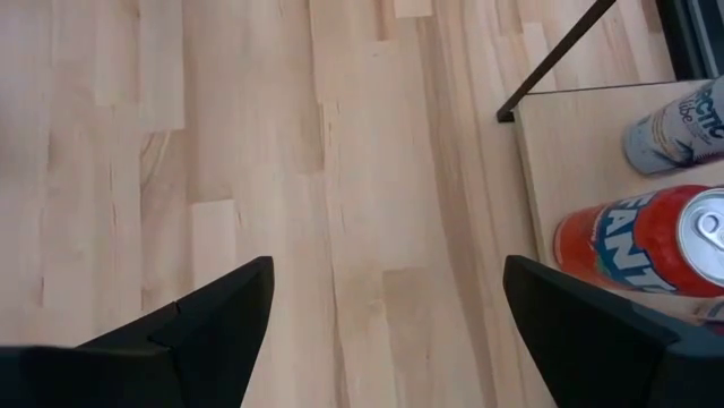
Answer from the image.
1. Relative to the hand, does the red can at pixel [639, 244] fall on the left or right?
Right
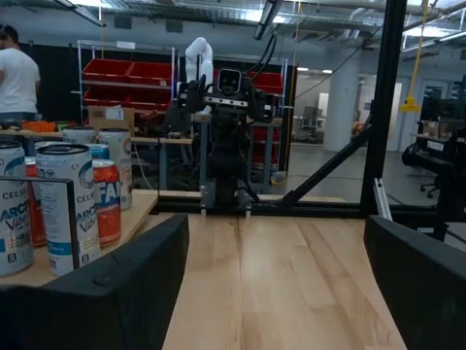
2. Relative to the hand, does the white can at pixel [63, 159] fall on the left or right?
Left
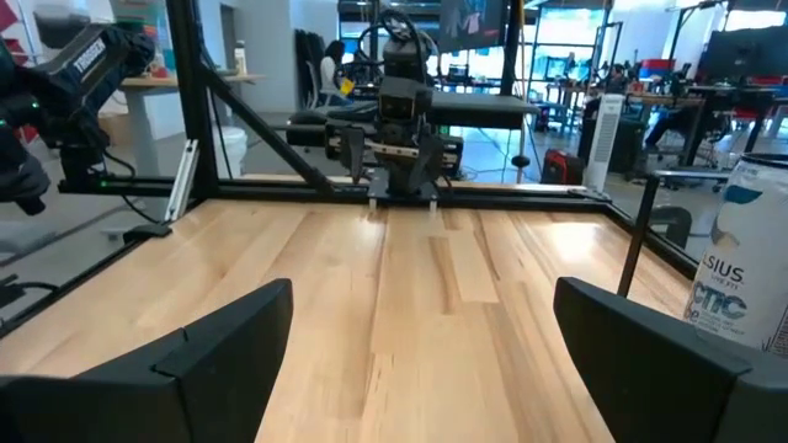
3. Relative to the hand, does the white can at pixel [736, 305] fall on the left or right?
Right
